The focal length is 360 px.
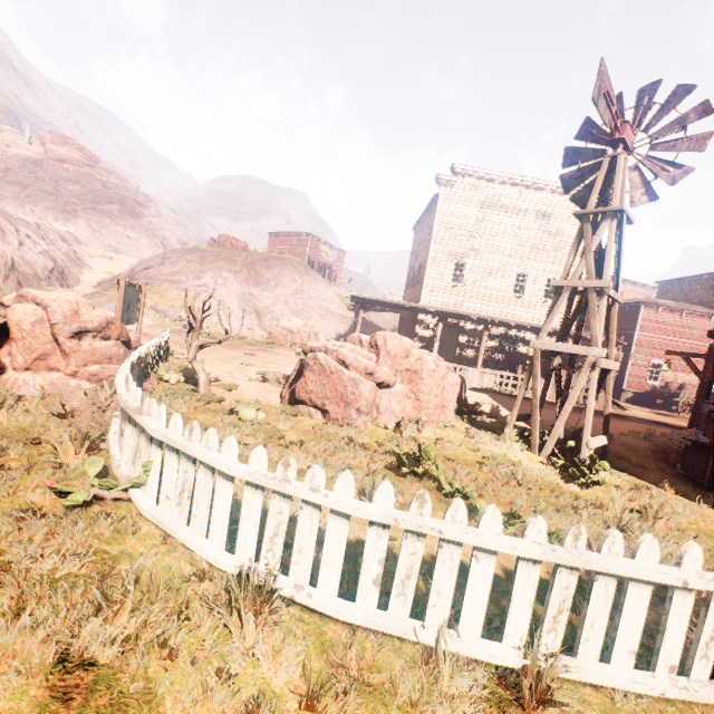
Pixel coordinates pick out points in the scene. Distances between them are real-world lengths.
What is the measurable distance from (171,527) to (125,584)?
2.78ft

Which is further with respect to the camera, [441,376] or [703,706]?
[441,376]

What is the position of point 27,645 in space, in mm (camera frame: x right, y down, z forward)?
(-1774, 1552, 1921)

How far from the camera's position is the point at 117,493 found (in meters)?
3.35

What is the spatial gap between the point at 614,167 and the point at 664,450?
7023 millimetres

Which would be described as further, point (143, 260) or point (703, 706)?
point (143, 260)

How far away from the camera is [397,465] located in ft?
17.5

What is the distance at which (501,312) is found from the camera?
74.7 feet

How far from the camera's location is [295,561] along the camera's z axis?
2.59 meters

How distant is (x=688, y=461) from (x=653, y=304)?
72.7ft

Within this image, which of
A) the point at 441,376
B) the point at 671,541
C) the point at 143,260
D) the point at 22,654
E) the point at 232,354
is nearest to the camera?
the point at 22,654

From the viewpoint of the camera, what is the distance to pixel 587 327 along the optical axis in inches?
1190

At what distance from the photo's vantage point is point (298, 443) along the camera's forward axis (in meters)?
5.66

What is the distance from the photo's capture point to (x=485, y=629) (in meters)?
2.72

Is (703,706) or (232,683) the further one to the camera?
(703,706)

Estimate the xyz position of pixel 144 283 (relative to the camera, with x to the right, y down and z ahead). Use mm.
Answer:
(-7032, -2418, 11812)

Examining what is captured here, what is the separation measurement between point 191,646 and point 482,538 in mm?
1880

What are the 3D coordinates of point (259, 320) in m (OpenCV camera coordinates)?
(-8.37, -3.11, 30.59)

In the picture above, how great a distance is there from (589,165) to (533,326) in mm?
10895

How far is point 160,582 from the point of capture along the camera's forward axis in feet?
7.87

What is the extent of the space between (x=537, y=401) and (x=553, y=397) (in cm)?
1311

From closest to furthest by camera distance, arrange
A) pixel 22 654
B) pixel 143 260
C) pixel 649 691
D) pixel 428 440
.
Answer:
pixel 22 654, pixel 649 691, pixel 428 440, pixel 143 260

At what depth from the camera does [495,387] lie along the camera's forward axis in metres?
19.2
